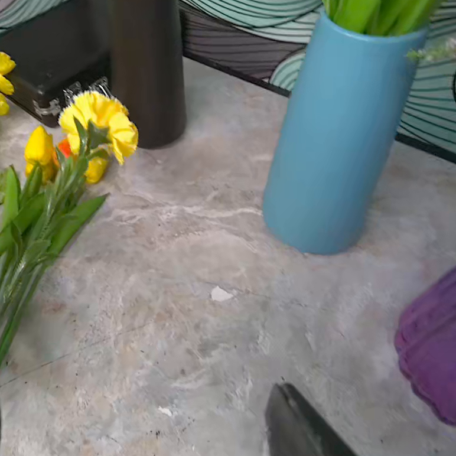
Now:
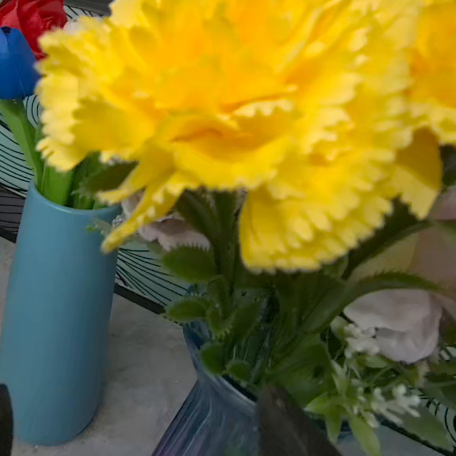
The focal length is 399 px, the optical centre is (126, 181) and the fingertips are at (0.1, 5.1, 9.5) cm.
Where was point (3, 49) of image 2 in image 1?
out of view
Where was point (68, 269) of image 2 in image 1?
[360, 98]
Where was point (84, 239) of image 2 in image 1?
[383, 68]
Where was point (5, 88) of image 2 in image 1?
out of view
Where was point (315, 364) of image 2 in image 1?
out of view
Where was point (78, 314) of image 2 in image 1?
[363, 142]
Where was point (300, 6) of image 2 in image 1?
out of view
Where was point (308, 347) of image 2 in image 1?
out of view
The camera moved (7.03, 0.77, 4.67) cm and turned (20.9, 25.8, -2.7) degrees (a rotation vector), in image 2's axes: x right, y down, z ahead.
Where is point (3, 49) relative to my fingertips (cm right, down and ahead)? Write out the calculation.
Same point in image 1: out of view, so can't triangulate
Estimated depth ~ 24.9 cm
Right of the camera ~ -7.7 cm
Down from the camera ~ -7.7 cm
From the fingertips = (right, down, depth) - fingertips = (-7.7, -7.7, 24.9) - (0.1, 5.1, 9.5) = (-7.8, -12.8, 15.4) cm
Between the fingers? no
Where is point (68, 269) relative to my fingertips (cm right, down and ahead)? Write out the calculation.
Same point in image 1: (360, 98)
Lens distortion: small
Corrected for the turn = (360, 98) rotated by (-20.9, -25.8, 2.7) degrees = (156, 255)
Disparity in x = 156 - 68 = 88 px
Pixels from centre = 156 - 126 = 30 px
Depth = (focal length * move right - pixels from centre * move ahead) / disparity = (399 * 7.03 - 30 * 4.67) / 88 = (2804.97 - 140.1) / 88 = 2664.87 / 88 = 30.3 cm
Right of the camera ~ -4.5 cm
Down from the camera ~ 6.3 cm
From the fingertips = (right, down, depth) - fingertips = (-4.5, 6.3, 30.3) - (0.1, 5.1, 9.5) = (-4.6, 1.2, 20.8) cm
Between the fingers? no
